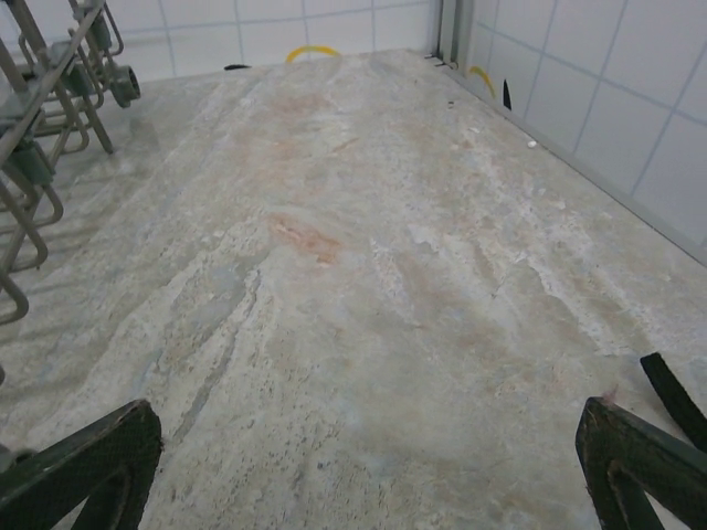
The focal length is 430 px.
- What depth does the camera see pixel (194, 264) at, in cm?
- About 22.1 centimetres.
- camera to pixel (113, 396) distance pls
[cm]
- Roughly 16.5 centimetres from the viewpoint.
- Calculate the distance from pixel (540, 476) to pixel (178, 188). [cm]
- That's roughly 25.1 centimetres.
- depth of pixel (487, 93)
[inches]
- 19.4 inches, roughly.
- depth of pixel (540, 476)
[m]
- The depth is 0.140 metres.
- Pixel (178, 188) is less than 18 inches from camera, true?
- Yes
